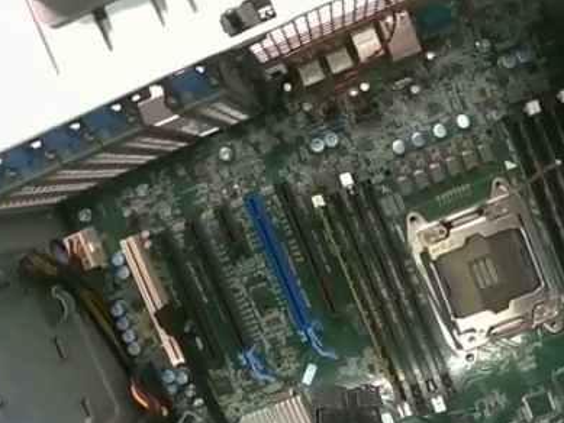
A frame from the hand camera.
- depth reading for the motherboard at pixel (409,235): 35.5 cm
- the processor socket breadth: 7.4 cm
